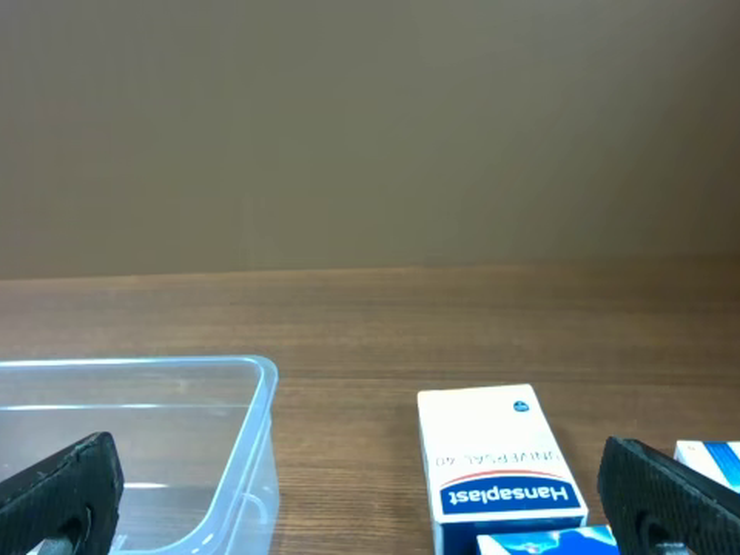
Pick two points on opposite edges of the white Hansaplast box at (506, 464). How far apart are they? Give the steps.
Physical span ≈ 8.1 cm
Edges: (425, 475), (563, 457)
Span in the image = √((563 - 425)² + (475 - 457)²) = 139 px
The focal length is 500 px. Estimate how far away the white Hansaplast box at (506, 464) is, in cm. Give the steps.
Depth = focal length · physical span / span in the image = 500 · 8.1 / 139 = 29.1 cm
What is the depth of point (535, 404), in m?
0.332
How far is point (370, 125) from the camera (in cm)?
56.2
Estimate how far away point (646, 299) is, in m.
0.525
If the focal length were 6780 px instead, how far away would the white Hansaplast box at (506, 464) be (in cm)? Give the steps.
Depth = focal length · physical span / span in the image = 6780 · 8.1 / 139 = 395.1 cm
